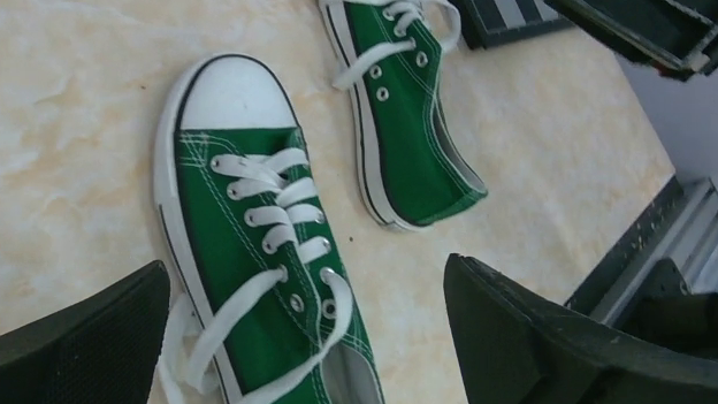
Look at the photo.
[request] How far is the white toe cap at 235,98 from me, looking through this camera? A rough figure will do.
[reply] 280mm.
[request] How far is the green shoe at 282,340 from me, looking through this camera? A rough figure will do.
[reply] 252mm.
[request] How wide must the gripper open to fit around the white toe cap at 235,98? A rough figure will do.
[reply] 56mm.
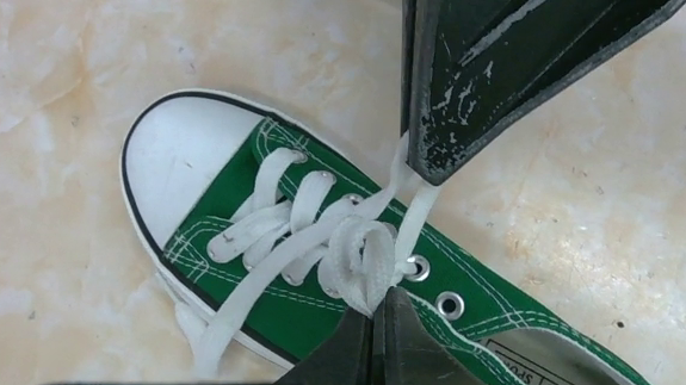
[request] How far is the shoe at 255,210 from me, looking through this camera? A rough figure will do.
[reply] 196mm.
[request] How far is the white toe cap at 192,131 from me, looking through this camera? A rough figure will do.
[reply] 214mm.
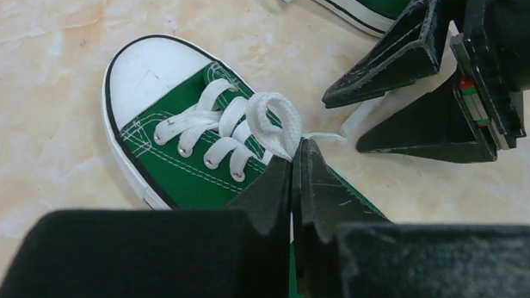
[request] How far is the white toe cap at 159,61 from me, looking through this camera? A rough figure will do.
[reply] 230mm.
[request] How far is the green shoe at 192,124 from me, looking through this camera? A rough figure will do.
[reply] 198mm.
